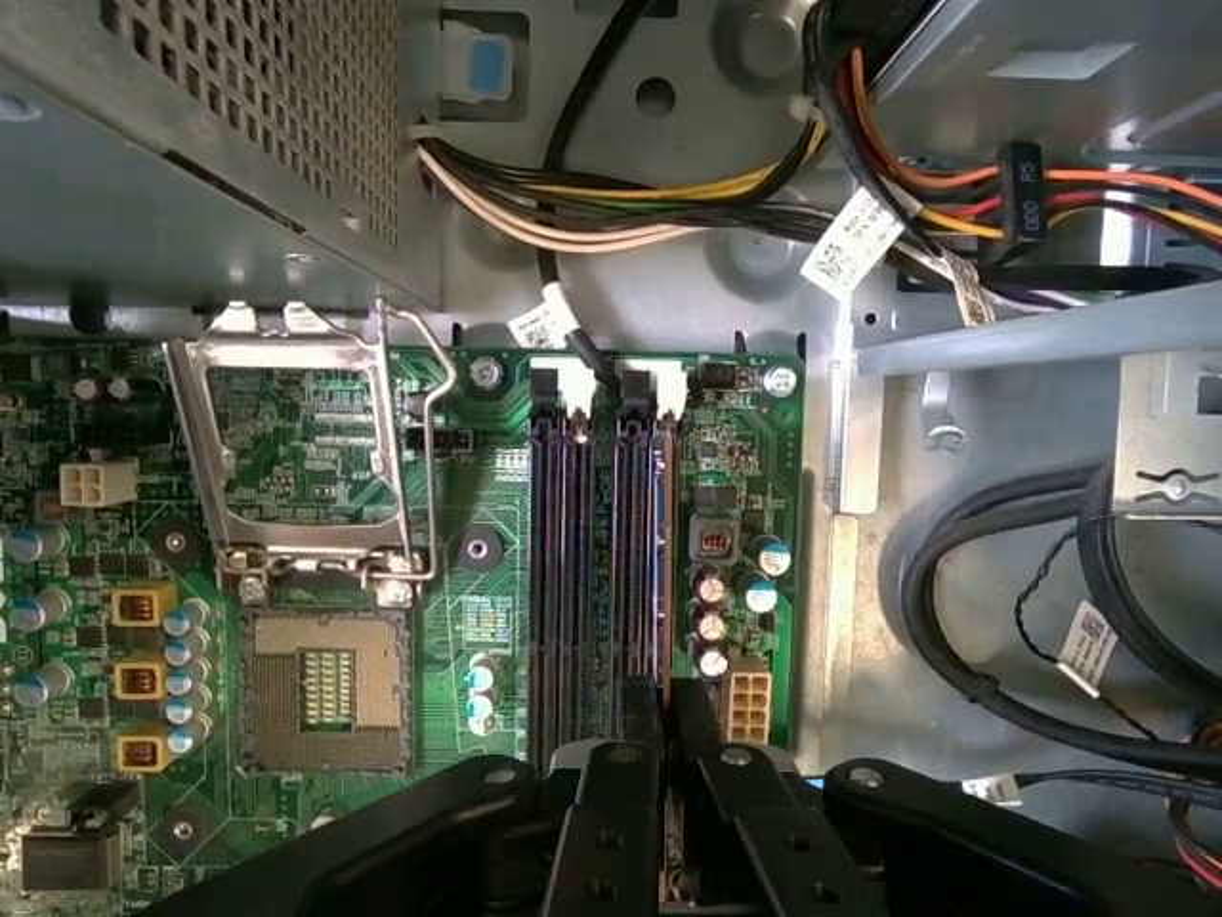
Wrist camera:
What's the open processor socket near (327, 690)'s width? 4.1 centimeters.
How far back from the lens is the open processor socket near (327, 690)? 18.8 centimeters.
Tell me how far into the scene the ram near (667, 554) sits, measured from the camera. 17.3 centimeters.
